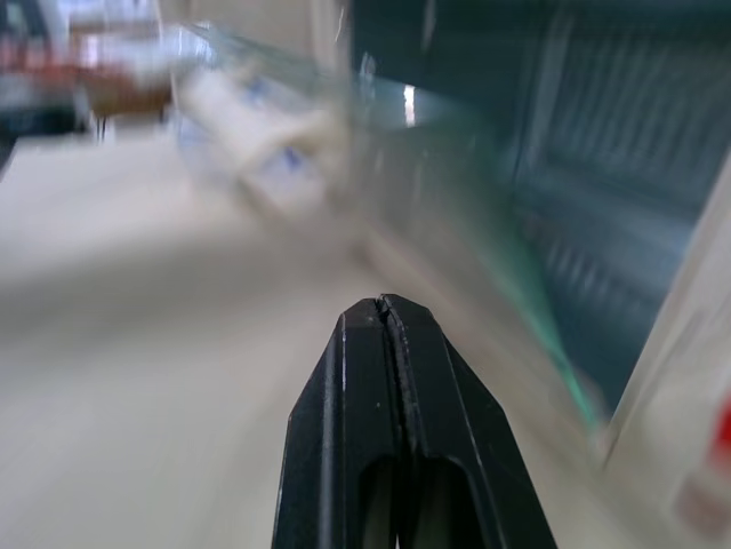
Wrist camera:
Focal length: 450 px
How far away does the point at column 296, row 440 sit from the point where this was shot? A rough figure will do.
6 cm

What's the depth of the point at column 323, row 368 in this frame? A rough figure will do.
7 cm

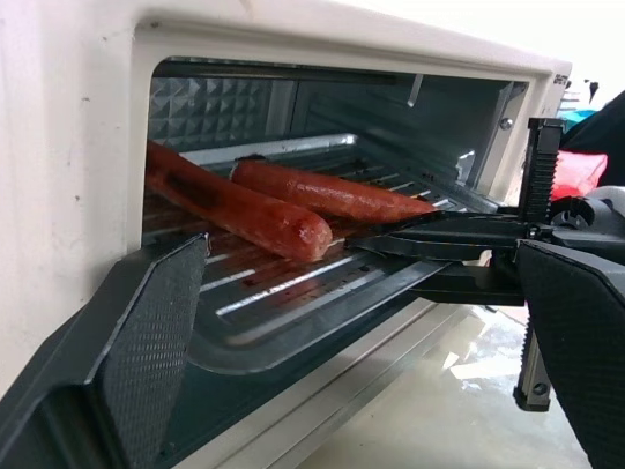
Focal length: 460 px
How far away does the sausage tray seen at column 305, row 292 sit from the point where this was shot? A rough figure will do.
18 cm

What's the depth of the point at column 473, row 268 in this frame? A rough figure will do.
21 cm

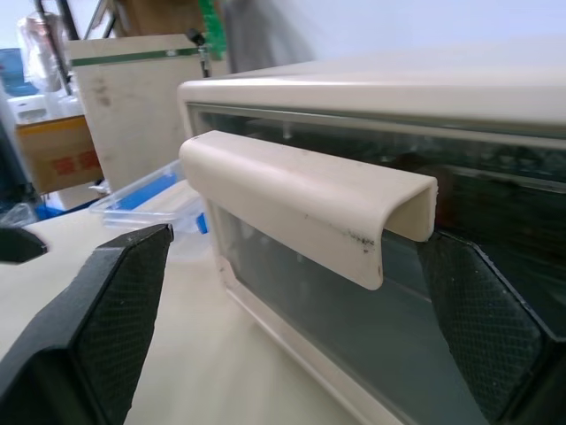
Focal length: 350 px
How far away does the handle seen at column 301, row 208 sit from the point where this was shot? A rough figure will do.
10 cm

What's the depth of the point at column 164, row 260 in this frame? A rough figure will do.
10 cm

